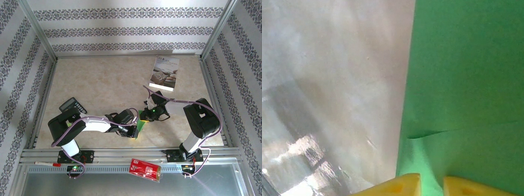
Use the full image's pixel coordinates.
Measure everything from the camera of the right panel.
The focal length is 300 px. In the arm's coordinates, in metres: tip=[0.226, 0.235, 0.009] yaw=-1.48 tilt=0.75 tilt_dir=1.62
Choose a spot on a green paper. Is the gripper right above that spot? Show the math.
Green paper: at (520, 89)
Spot straight below the gripper: (441, 187)
Gap right in the picture ≈ 0.023 m
Gap up in the picture ≈ 0.041 m
Picture right, in the arm's axes = (cos(yaw), sin(yaw)) = (cos(-1.48), sin(-1.48)) = (0.091, -0.996)
Picture up, in the arm's axes = (-sin(yaw), cos(yaw)) = (0.996, 0.091)
Move = gap right * picture right + gap up * picture up = 0.023 * (0.091, -0.996) + 0.041 * (0.996, 0.091) = (0.043, -0.019) m
New position = tip + move = (0.226, 0.235) + (0.043, -0.019) = (0.269, 0.216) m
Length of the move = sqrt(0.043^2 + (-0.019)^2) = 0.047 m
Lined up (within 0.02 m)? 0.047 >= 0.02, so no
